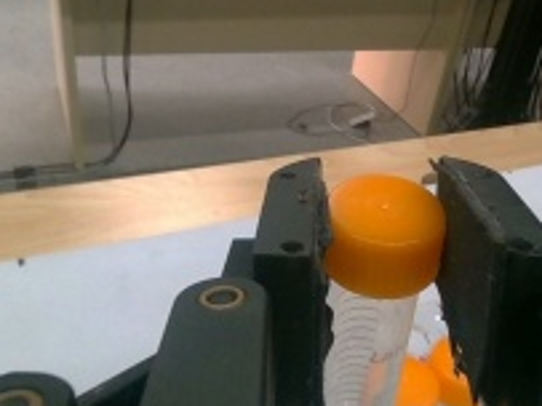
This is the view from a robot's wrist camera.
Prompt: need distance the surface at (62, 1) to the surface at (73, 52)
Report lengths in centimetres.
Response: They're about 12.3 centimetres apart.

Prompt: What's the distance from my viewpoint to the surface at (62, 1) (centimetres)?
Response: Approximately 137.6 centimetres.

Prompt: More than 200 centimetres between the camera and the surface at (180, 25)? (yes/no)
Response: no

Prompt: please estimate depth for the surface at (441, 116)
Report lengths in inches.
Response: Maybe 75.9 inches.

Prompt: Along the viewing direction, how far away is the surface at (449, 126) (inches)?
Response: That's 75.7 inches.

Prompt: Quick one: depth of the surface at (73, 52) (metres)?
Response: About 1.449 metres from the camera.

